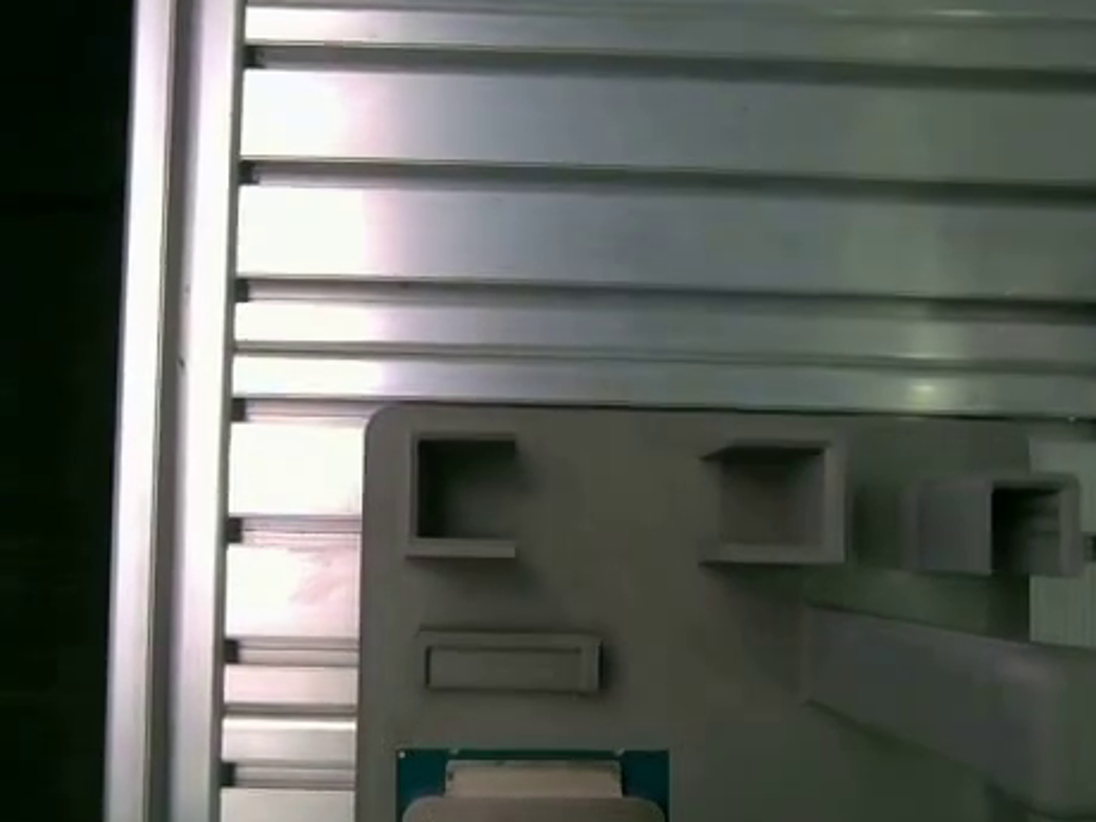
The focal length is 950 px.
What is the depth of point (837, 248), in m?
0.317
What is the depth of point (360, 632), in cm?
30.3
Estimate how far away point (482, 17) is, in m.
0.318
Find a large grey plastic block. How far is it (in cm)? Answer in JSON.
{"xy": [1078, 732], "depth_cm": 16.6}
